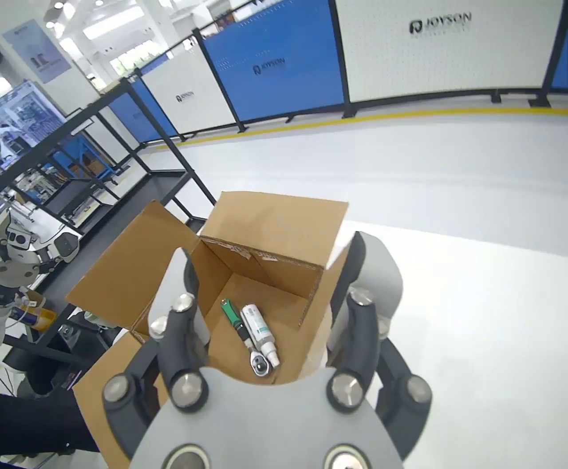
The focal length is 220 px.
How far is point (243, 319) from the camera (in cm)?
44.4
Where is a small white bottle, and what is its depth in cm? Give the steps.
Position in the image: (263, 339)
Edge pixels: (246, 305), (276, 366)
Size in pixels = √((276 - 246)² + (366 - 305)²) = 68 px
True size ≈ 12.7 cm
Distance from the camera = focal length · true size / size in pixels = 220 · 12.7 / 68 = 41.1 cm
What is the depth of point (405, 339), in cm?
35.9
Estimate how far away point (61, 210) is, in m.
1.097
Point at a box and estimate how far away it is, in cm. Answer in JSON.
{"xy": [263, 249], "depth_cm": 37.8}
